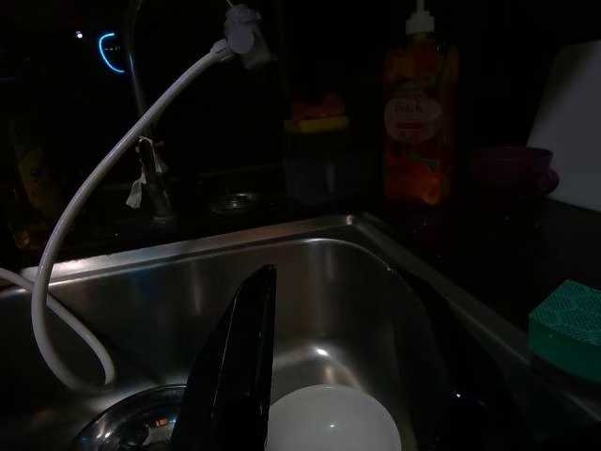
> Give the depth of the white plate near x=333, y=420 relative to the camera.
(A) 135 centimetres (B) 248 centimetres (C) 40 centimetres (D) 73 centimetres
(C)
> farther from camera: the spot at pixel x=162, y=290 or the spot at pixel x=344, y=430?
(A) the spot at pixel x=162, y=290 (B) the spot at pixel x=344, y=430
(A)
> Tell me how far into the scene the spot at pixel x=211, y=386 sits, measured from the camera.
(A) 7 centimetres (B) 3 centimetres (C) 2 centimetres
(A)
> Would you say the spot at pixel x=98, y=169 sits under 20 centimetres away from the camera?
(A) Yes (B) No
(B)
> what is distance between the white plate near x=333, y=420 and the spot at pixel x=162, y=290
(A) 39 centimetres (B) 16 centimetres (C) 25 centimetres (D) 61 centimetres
(C)
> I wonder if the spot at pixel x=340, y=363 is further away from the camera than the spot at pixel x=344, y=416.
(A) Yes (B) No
(A)
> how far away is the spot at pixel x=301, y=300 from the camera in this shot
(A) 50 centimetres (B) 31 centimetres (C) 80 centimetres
(A)
